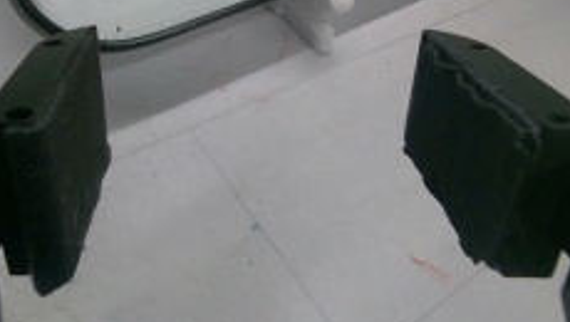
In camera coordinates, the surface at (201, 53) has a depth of 0.205 meters.
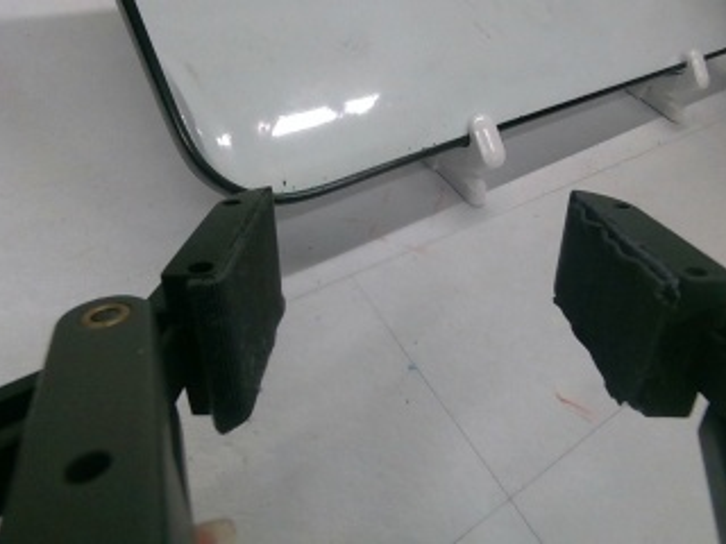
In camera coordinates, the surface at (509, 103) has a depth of 0.206 meters.
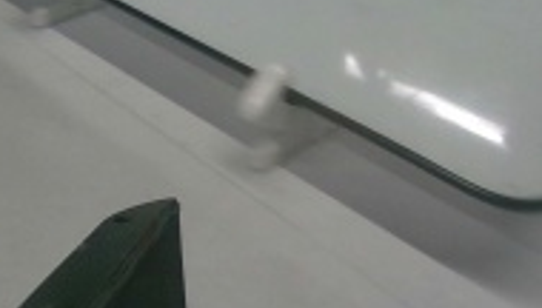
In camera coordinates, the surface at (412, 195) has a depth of 0.220 meters.
